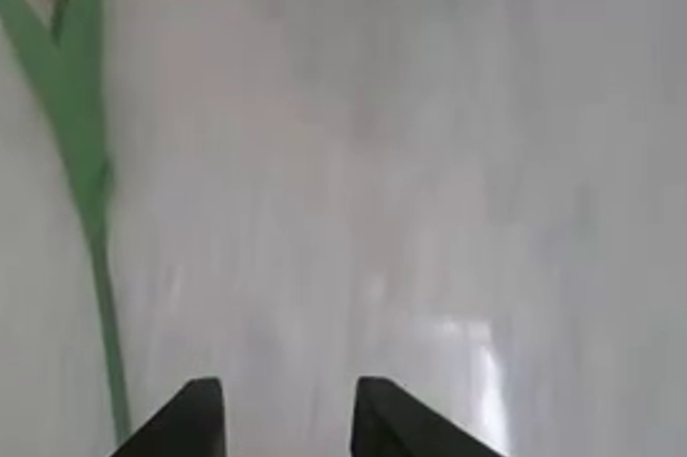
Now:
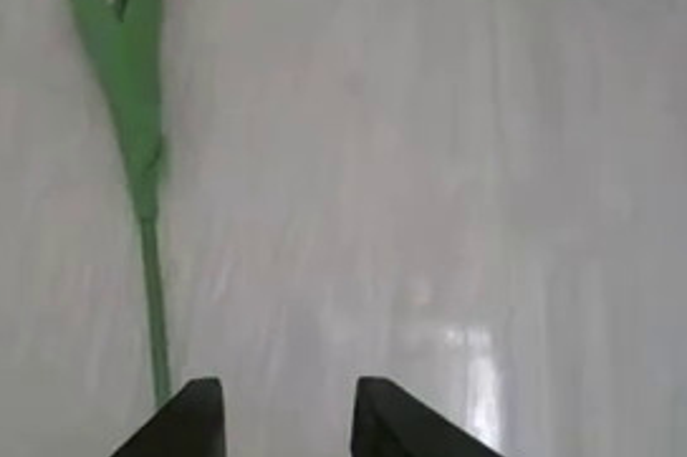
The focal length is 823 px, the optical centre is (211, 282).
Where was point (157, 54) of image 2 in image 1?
[100, 70]
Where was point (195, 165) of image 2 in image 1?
[144, 178]
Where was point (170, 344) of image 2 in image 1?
[126, 358]
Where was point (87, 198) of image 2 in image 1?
[38, 218]
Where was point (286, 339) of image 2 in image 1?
[244, 345]
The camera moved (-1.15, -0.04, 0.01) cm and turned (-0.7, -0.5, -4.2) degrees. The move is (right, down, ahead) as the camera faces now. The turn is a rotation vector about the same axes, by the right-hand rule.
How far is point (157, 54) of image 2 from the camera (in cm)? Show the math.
Same point in image 1: (100, 70)
Lens distortion: small
With the camera's turn undone = (100, 70) rotated by (0.7, 0.5, 4.2) degrees = (123, 52)
Disparity in x = 123 − 157 = -34 px
Pixels from centre = 123 − 211 = -88 px
Depth = (focal length × move right − pixels from centre × move ahead) / disparity = (823 × (-1.15) − (-88) × 0.01) / (-34) = (-946.45 − (-0.88)) / (-34) = -945.57 / (-34) = 27.8 cm
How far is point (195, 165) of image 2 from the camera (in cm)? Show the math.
Same point in image 1: (144, 178)
Lens distortion: small
With the camera's turn undone = (144, 178) rotated by (0.7, 0.5, 4.2) degrees = (159, 163)
Disparity in x = 159 − 195 = -36 px
Pixels from centre = 159 − 211 = -52 px
Depth = (focal length × move right − pixels from centre × move ahead) / disparity = (823 × (-1.15) − (-52) × 0.01) / (-36) = (-946.45 − (-0.52)) / (-36) = -945.93 / (-36) = 26.3 cm
